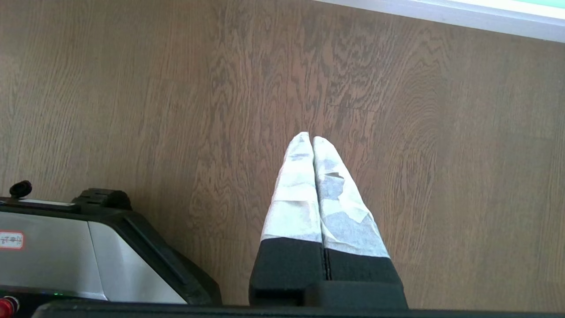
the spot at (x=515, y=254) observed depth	66.2 centimeters
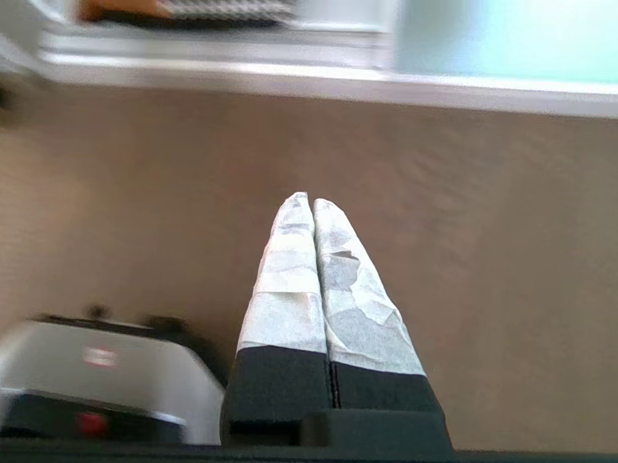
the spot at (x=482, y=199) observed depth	78.1 centimeters
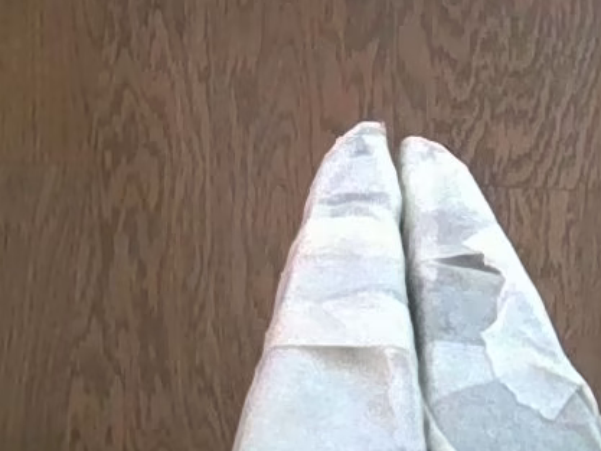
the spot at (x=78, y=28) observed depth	74.9 centimeters
